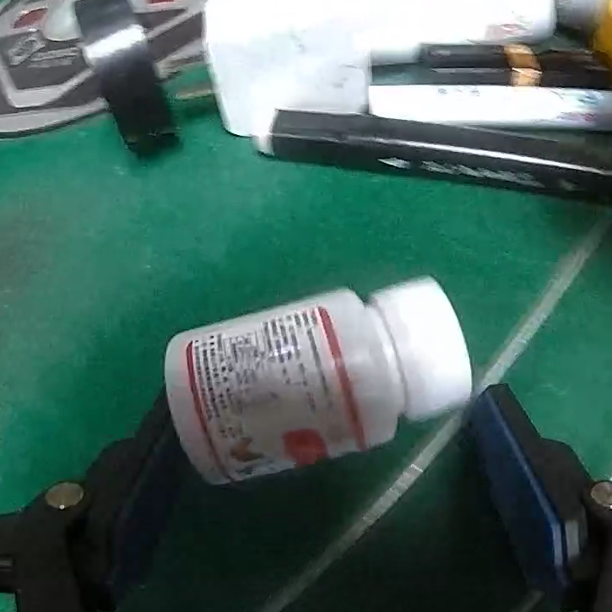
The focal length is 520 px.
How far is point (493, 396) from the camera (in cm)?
10.6
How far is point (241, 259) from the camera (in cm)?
15.2
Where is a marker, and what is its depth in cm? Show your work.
Pixel: (545, 166)
Endpoints: (472, 182), (479, 130)
Apparent size = sqrt((479 - 472)**2 + (182 - 130)**2) = 52 px
True size ~ 1.6 cm
Distance from the camera = focal length * true size / apparent size = 520 * 1.6 / 52 = 16.0 cm
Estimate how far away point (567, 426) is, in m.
0.121
